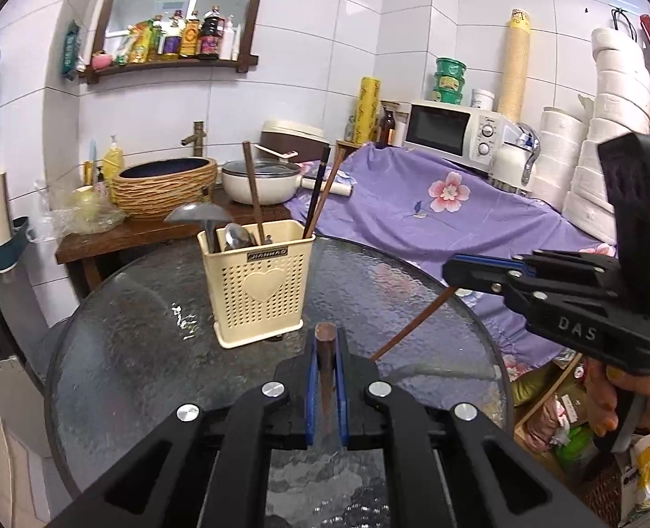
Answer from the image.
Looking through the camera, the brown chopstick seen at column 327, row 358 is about 10.9 centimeters away.
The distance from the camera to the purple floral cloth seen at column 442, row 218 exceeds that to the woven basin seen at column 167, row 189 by 22.2 centimeters.
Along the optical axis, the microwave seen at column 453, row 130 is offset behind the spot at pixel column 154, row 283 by 46.3 centimeters.
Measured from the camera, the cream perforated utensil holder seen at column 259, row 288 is 35.4 centimeters away.
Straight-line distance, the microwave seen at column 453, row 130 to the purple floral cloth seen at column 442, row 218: 40.2 centimeters.
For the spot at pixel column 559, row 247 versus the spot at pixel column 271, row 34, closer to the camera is the spot at pixel column 559, row 247.
